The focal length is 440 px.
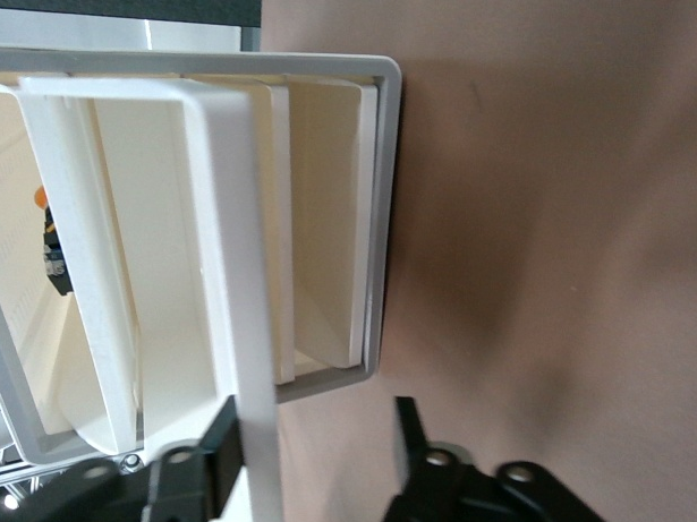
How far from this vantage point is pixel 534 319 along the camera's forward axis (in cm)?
23.1

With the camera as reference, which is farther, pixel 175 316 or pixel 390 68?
pixel 175 316

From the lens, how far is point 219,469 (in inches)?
4.99

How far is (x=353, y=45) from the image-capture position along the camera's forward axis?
0.39 metres

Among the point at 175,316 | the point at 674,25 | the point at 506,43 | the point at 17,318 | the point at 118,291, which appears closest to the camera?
the point at 674,25

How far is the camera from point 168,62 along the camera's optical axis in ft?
0.82

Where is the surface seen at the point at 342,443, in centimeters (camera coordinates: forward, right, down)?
(55.3, -0.7, 23.2)

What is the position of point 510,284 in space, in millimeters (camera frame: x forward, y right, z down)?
(244, 90, 13)

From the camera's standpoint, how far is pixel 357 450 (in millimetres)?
502

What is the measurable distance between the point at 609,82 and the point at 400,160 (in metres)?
0.17

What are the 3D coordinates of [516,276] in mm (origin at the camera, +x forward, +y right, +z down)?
(239, 91, 9)

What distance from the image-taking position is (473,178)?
0.26 meters

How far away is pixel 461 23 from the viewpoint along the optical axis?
255mm

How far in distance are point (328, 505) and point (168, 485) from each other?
0.64m

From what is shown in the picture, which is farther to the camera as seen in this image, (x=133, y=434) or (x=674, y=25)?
(x=133, y=434)

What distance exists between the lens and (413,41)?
0.30 metres

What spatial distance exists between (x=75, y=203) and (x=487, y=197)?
23.2 cm

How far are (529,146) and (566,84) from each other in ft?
0.11

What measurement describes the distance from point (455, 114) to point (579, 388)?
0.556 feet

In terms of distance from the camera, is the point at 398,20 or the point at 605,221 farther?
the point at 398,20

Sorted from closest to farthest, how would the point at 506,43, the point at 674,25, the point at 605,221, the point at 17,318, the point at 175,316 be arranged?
1. the point at 674,25
2. the point at 605,221
3. the point at 506,43
4. the point at 17,318
5. the point at 175,316

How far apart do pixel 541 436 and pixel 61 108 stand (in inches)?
12.31

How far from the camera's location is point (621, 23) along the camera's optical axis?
17.1 cm
